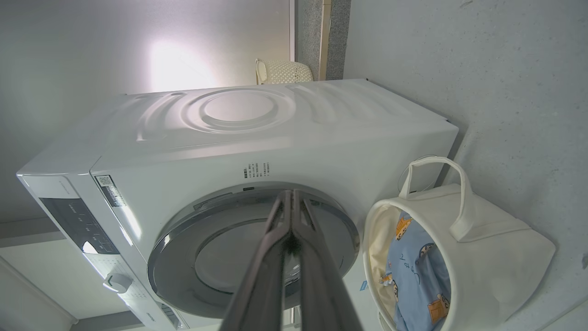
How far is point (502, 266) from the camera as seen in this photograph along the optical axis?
1.056ft

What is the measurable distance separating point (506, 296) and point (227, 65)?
51.56 inches

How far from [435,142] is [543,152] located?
6.52 inches

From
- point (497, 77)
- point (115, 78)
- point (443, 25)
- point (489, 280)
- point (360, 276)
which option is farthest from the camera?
point (115, 78)

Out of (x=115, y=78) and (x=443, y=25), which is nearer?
(x=443, y=25)

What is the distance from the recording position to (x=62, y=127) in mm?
1111

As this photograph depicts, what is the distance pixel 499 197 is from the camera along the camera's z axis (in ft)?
1.405

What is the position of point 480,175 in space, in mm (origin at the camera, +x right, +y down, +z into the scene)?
(392, 22, 460)

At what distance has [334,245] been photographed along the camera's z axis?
1.686ft

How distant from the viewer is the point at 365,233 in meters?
0.551

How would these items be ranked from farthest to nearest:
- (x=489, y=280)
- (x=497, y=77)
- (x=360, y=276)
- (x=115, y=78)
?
(x=115, y=78) > (x=360, y=276) > (x=497, y=77) > (x=489, y=280)

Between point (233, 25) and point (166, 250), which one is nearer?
point (166, 250)

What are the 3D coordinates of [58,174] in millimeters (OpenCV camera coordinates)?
(-368, 15, 344)

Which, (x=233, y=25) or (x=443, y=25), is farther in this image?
(x=233, y=25)

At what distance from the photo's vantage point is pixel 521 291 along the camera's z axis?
0.339 metres

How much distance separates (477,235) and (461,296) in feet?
0.325

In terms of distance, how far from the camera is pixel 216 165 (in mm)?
392

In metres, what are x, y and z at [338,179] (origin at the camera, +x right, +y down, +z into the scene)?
(0.097, 0.032, 0.470)

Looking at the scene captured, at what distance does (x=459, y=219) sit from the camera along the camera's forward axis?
0.322m

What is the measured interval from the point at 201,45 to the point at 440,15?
1.029 m

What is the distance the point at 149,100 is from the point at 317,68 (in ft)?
2.237

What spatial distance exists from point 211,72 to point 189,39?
0.575ft

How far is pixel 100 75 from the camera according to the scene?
1.054m
